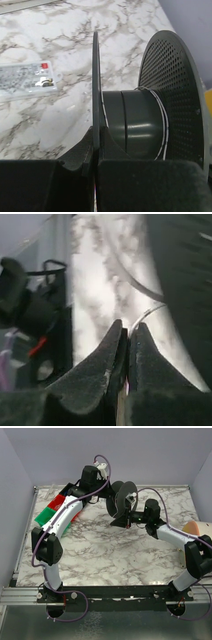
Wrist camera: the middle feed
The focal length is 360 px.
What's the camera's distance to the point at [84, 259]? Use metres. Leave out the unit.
0.623
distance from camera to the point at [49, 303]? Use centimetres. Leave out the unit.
59.3
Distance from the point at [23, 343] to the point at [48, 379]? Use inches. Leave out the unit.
4.7
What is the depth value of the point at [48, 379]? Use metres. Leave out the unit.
0.544
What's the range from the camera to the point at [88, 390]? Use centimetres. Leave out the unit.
8.3
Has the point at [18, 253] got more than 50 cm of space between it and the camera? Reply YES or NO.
YES
